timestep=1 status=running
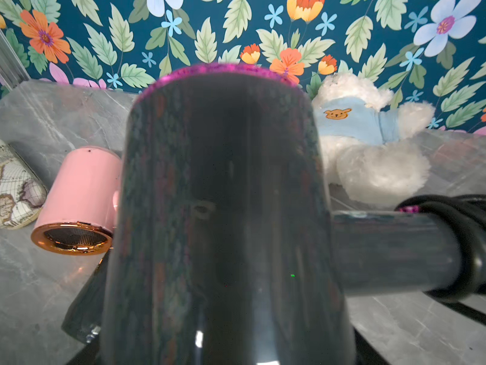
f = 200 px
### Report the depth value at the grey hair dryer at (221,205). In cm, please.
6 cm.

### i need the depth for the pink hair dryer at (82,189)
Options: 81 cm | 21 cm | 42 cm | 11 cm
21 cm

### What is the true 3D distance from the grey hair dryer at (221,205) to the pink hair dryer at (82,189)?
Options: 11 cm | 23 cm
23 cm

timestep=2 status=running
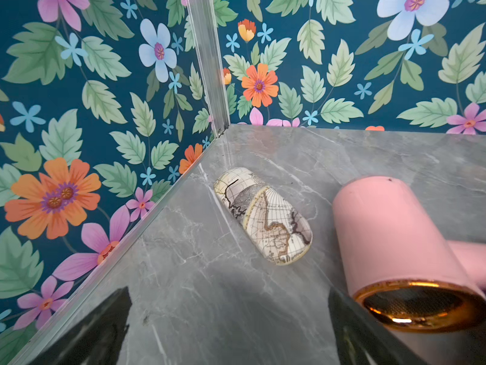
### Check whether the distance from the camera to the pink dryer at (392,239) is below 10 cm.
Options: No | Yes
No

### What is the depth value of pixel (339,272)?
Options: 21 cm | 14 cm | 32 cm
21 cm

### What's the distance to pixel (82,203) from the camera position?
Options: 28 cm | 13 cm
28 cm

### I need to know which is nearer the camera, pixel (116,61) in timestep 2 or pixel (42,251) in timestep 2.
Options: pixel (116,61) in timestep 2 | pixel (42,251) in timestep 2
pixel (42,251) in timestep 2

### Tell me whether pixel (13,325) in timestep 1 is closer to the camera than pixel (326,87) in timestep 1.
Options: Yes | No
Yes

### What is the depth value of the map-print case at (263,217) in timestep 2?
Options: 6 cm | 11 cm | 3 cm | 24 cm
24 cm

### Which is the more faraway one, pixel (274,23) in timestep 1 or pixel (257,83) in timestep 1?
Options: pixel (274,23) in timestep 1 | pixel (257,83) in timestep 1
pixel (274,23) in timestep 1

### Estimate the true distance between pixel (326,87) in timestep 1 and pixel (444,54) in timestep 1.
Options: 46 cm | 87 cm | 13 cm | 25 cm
25 cm

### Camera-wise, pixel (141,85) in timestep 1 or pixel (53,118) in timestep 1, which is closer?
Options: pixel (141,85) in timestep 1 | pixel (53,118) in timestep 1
pixel (53,118) in timestep 1

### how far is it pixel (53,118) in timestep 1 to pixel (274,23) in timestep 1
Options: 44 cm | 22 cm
44 cm

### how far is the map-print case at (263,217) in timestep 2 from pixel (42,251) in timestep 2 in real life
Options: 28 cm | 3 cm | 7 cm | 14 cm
28 cm

